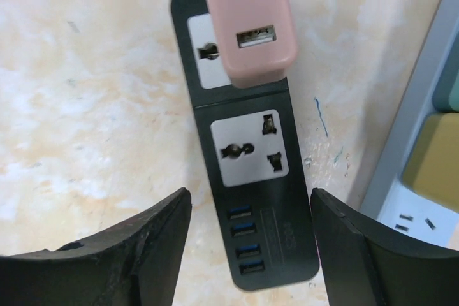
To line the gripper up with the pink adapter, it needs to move 0.002 m to the right.
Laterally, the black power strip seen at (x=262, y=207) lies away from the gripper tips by 0.005 m to the right.
